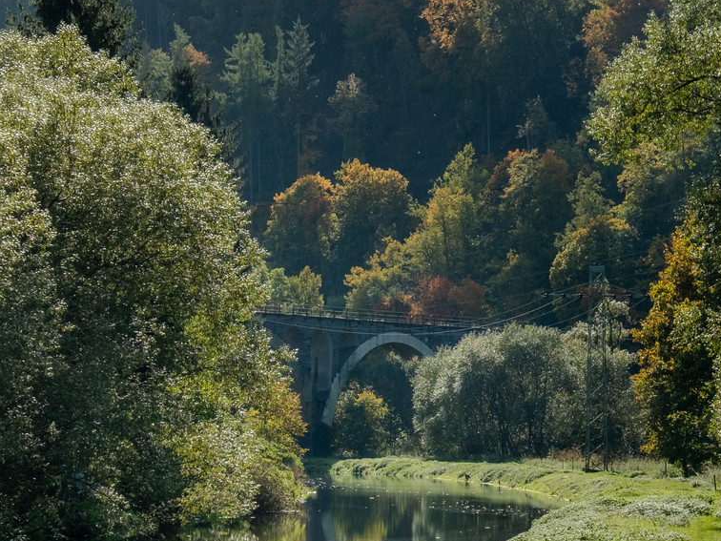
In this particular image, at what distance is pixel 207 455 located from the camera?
34.6m

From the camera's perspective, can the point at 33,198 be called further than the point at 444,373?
No

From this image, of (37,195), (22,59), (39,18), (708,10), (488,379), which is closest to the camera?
(708,10)

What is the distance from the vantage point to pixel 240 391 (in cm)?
3923

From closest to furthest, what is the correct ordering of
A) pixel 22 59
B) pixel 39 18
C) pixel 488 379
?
pixel 22 59, pixel 39 18, pixel 488 379

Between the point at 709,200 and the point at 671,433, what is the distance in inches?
958

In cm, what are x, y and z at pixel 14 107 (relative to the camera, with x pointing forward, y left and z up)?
(3256, 962, 458)

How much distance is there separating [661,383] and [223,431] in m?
20.6

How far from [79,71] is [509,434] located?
47.2 metres

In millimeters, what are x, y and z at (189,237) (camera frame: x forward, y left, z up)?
(34042, 5028, 994)

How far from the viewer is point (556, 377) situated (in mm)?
72756

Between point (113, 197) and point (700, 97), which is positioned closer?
point (700, 97)

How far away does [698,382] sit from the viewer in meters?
45.0

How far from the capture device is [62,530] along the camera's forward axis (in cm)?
3162

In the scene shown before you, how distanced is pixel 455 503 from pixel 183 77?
24803mm

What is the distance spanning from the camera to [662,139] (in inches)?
1088

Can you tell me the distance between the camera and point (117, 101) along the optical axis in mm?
37203

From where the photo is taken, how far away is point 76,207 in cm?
3194

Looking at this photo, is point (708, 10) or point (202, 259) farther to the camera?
point (202, 259)

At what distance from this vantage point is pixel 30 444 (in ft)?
89.0

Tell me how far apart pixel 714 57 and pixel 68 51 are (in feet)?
77.0

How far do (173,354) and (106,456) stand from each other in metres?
4.85

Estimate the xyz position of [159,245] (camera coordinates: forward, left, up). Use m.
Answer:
(33.37, 5.77, 0.72)
